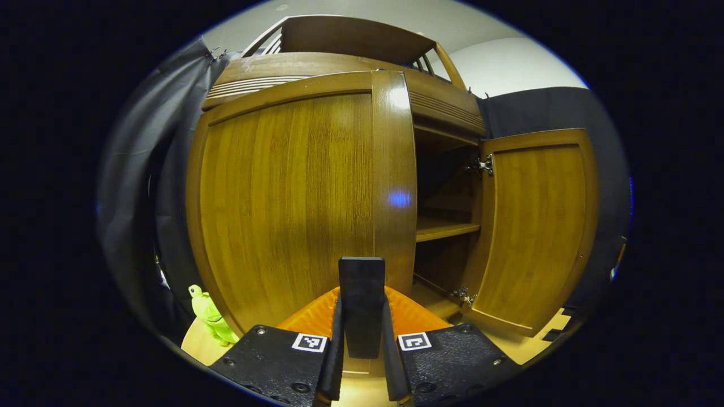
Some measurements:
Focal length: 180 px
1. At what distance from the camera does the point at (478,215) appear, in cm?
35.5 centimeters from the camera.
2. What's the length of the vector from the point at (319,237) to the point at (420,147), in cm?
Roughly 37.7 centimeters in a straight line.
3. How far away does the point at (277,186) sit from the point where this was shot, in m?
0.146 meters.
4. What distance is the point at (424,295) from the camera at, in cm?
About 47.7 centimeters from the camera.
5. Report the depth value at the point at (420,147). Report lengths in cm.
The depth is 41.4 centimeters.
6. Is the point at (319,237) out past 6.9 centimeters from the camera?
yes
